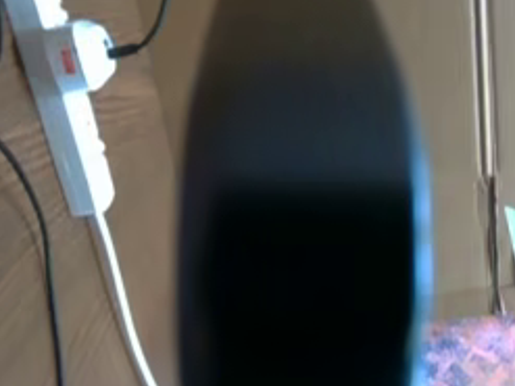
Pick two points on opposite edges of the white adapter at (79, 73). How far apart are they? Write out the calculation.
True size ≈ 6.5 cm
Edges: (32, 89), (114, 63)
Apparent size = √((114 - 32)² + (89 - 63)²) = 86 px
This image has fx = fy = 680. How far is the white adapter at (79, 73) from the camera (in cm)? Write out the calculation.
Distance = focal length × true size / apparent size = 680 × 6.5 / 86 = 51.4 cm
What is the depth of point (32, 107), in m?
0.522
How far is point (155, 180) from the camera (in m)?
0.846
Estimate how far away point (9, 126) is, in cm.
48.0
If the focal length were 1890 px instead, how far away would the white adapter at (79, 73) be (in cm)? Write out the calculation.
Distance = focal length × true size / apparent size = 1890 × 6.5 / 86 = 142.8 cm
